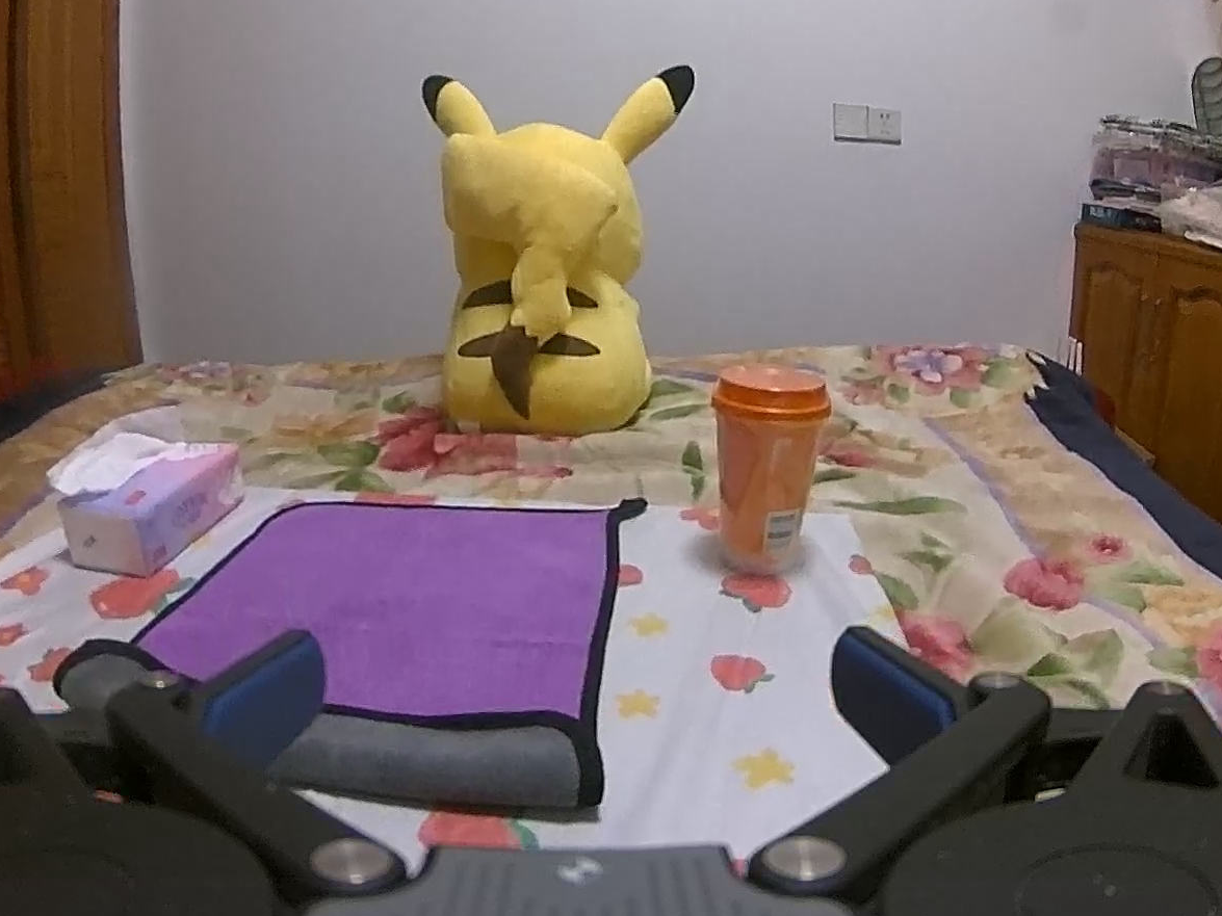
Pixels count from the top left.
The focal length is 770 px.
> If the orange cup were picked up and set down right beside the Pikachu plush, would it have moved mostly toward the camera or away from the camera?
Away from the camera.
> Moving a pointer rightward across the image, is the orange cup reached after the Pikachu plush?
Yes.
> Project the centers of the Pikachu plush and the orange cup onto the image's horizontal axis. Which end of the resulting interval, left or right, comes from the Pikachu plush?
Left.
